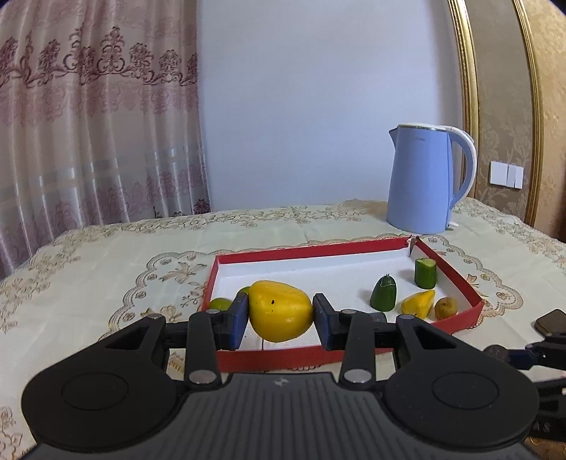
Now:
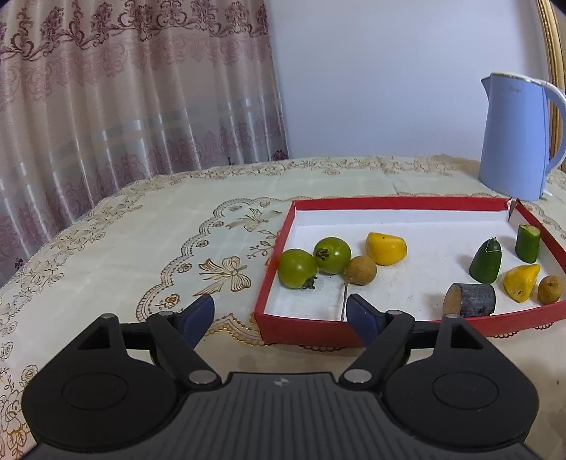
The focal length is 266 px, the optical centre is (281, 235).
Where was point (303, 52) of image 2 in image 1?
[228, 103]
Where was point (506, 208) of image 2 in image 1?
[407, 245]
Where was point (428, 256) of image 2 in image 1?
[333, 294]
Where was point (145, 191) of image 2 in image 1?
[80, 242]
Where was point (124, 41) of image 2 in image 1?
[66, 85]
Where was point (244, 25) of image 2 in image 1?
[175, 74]
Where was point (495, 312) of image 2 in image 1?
hidden
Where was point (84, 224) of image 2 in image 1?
[26, 272]
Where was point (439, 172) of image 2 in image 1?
[348, 217]
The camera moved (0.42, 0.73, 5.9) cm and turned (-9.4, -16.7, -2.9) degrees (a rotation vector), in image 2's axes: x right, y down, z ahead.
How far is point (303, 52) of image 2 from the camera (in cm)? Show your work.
Same point in image 1: (228, 103)
Lens distortion: too large to triangulate
Estimated depth ~ 104.6 cm
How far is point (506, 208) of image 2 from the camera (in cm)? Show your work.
Same point in image 1: (407, 245)
Lens distortion: too large to triangulate
Estimated depth ~ 26.7 cm
